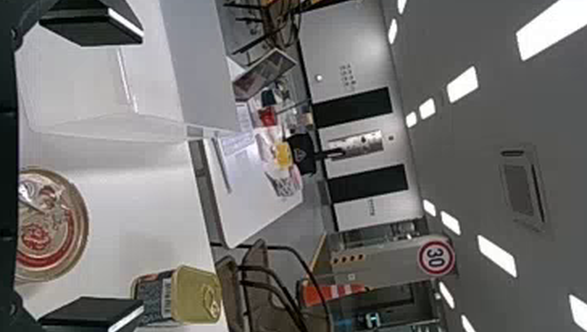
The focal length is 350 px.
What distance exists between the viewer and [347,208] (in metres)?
7.54

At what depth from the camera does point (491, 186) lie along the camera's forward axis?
3.97 meters

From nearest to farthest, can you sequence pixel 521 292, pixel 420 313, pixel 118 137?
pixel 118 137 → pixel 521 292 → pixel 420 313

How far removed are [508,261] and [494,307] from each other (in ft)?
3.29

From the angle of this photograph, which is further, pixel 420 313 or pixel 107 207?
pixel 420 313

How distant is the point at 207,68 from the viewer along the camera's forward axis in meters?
0.53

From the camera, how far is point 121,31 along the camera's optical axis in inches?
5.34

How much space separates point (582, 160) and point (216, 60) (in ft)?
9.72

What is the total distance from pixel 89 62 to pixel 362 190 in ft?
24.32

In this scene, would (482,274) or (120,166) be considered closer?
(120,166)

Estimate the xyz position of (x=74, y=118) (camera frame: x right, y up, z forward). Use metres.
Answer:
(-0.165, 0.036, 0.272)

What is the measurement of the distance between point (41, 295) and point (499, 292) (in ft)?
16.52

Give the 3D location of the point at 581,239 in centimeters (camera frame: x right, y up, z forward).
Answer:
(225.3, -57.5, 259.8)

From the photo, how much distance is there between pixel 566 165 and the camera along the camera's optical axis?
103.58 inches

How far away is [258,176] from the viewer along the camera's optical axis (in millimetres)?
1207

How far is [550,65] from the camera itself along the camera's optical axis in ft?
8.64

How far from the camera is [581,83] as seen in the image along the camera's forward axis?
7.696 ft

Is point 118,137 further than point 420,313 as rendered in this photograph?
No

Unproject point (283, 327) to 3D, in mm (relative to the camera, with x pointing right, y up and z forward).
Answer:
(-52, -823, 1766)

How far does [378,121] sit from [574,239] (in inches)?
197.06

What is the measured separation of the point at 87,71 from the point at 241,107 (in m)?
0.93

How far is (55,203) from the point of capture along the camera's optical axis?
0.836ft

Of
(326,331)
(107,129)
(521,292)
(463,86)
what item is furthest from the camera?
(463,86)
